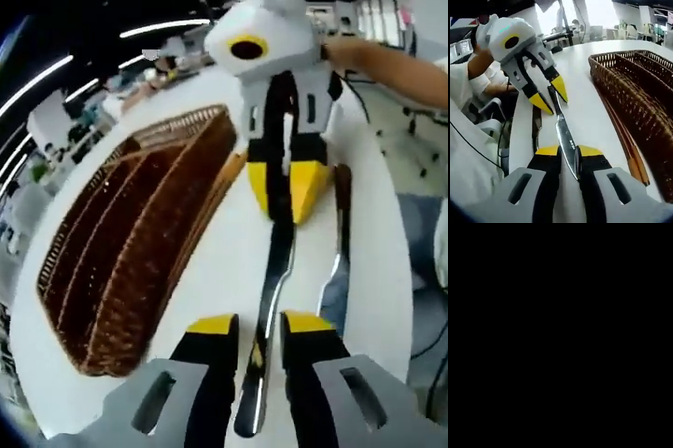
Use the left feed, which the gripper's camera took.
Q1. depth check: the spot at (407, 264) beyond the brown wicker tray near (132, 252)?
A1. no

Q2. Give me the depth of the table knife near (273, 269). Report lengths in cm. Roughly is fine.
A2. 14

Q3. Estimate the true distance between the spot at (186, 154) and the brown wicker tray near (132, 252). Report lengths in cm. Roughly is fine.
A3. 11

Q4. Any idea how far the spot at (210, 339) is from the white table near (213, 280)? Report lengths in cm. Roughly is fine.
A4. 8

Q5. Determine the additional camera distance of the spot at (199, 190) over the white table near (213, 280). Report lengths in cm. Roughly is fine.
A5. 6

